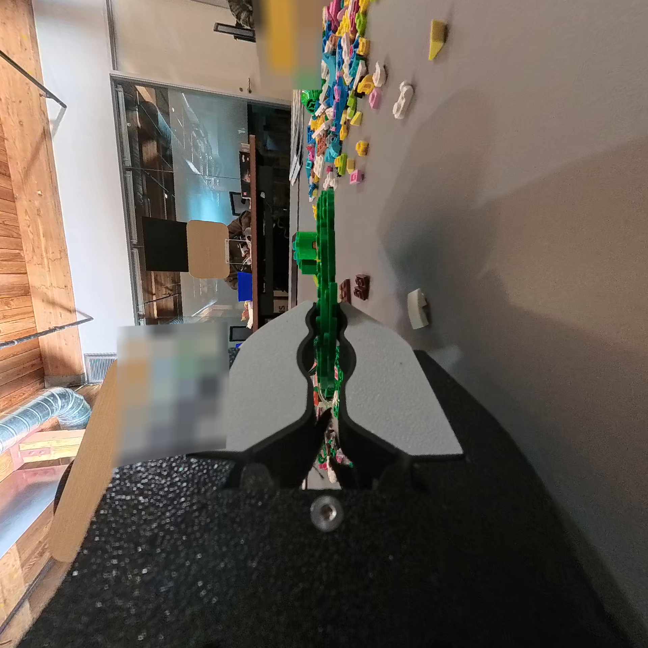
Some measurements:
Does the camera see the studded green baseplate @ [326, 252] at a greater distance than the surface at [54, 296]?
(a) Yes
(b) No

(b)

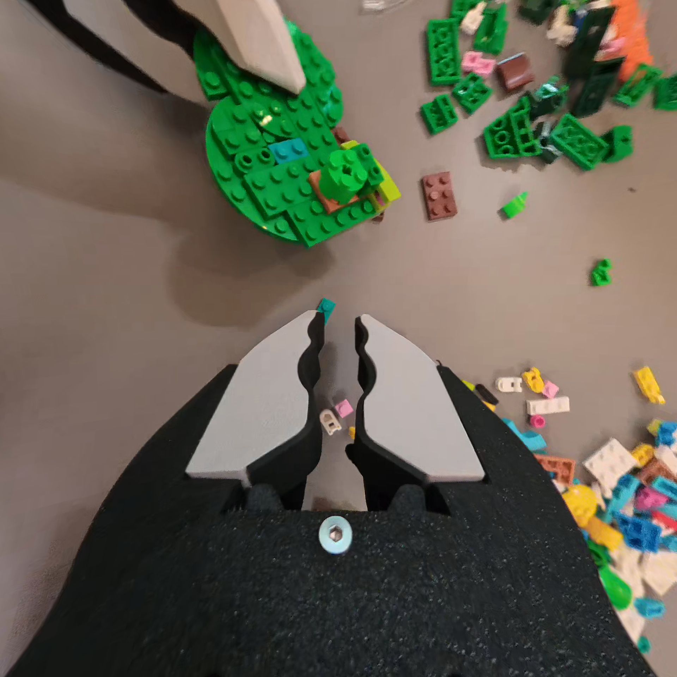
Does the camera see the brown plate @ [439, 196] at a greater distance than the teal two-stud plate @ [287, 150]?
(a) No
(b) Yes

(b)

